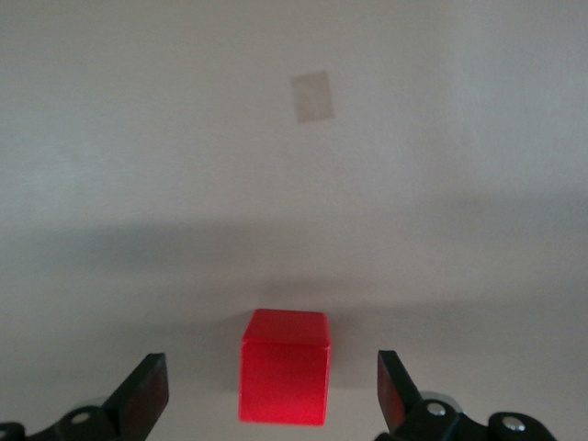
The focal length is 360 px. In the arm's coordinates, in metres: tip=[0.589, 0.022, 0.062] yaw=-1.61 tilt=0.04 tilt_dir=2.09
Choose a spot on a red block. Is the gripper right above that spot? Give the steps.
Red block: pixel (284, 379)
Where the gripper would land: (279, 333)
Error right in the image ≈ 0.003 m
Error up in the image ≈ -0.022 m
Image right, in the arm's axes = (cos(yaw), sin(yaw)) = (cos(-1.61), sin(-1.61)) = (-0.039, -0.999)
Image up, in the arm's axes = (-sin(yaw), cos(yaw)) = (0.999, -0.039)
Move = error right × image right + error up × image up = 0.003 × (-0.039, -0.999) + (-0.022) × (0.999, -0.039) = (-0.022, -0.002) m
Goal = tip + move = (0.589, 0.022) + (-0.022, -0.002) = (0.567, 0.020) m
Distance to move = √((-0.022)² + (-0.002)²) = 0.022 m
Lined up (within 0.02 m)? 0.022 ≥ 0.02, so no
